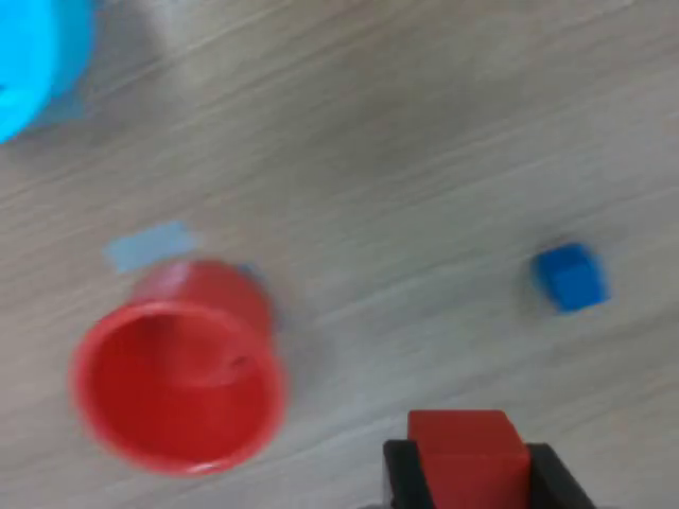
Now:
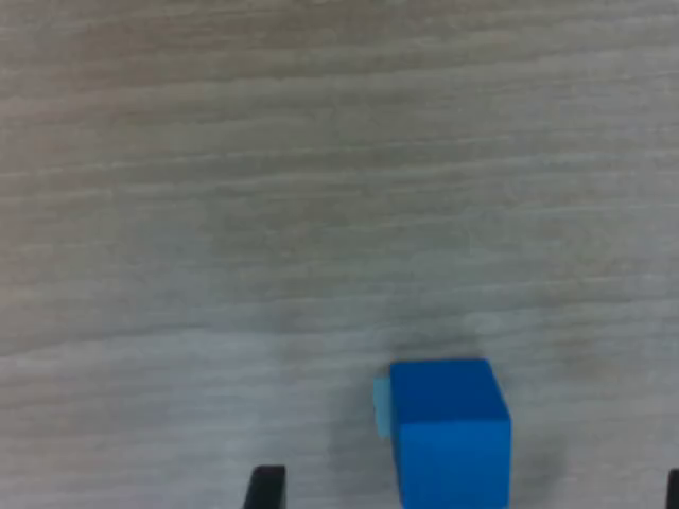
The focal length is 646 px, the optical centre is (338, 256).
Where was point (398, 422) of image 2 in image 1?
[548, 277]
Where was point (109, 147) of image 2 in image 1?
[394, 196]
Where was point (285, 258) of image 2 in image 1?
[475, 222]
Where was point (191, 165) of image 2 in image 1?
[428, 194]
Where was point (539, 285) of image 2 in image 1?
[594, 201]
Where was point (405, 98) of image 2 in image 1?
[513, 139]
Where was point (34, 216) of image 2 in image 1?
[366, 234]
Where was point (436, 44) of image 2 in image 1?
[521, 115]
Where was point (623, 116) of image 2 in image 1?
[609, 119]
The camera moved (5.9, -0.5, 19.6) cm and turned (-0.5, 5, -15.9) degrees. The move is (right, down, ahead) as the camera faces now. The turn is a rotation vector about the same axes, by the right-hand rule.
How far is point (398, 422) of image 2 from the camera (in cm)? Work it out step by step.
Same point in image 1: (548, 277)
Lens distortion: small
Without the rotation = (548, 277) rotated by (0.5, -5, 15.9) degrees = (475, 319)
Parallax in y = 319 - 422 = -103 px
Pixels from centre = 319 - 256 = 63 px
Depth = (focal length * move down - pixels from centre * move ahead) / parallax = (646 * (-0.5) - 63 * 19.6) / (-103) = (-323 - 1234.8) / (-103) = -1557.8 / (-103) = 15.1 cm
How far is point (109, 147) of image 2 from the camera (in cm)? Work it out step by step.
Same point in image 1: (394, 196)
Lens distortion: small
Without the rotation = (394, 196) rotated by (0.5, -5, 15.9) degrees = (353, 200)
Parallax in x = 353 - 109 = 244 px
Pixels from centre = 353 - 338 = 15 px
Depth = (focal length * move right - pixels from centre * move ahead) / parallax = (646 * 5.9 - 15 * 19.6) / 244 = (3811.4 - 294) / 244 = 3517.4 / 244 = 14.4 cm
